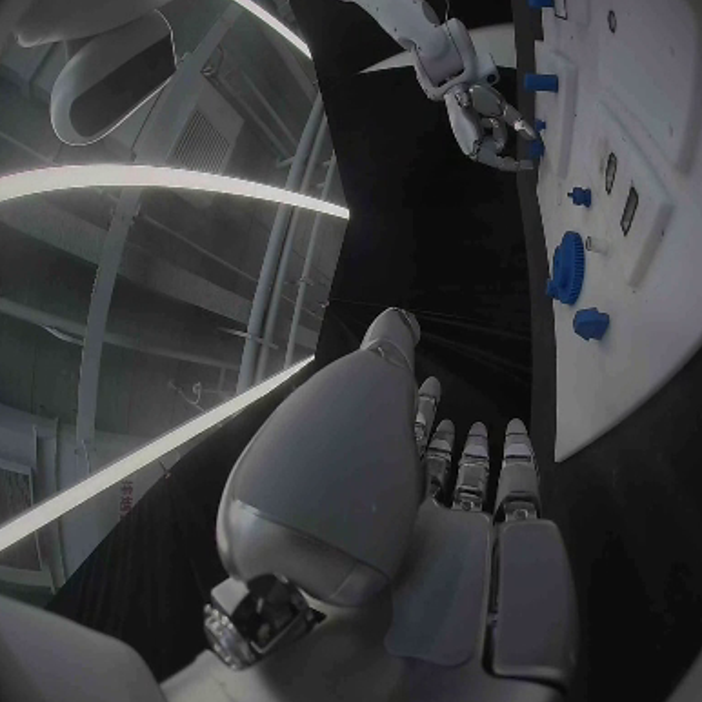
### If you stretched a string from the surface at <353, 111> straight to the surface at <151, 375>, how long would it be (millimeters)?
2186 mm

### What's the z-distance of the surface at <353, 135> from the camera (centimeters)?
114.6 cm

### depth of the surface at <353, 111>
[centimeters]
105.6 cm

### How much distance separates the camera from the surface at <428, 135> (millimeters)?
921 mm

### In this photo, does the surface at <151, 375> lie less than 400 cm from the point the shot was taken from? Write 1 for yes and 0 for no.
1

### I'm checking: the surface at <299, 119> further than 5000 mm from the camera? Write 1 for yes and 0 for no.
0

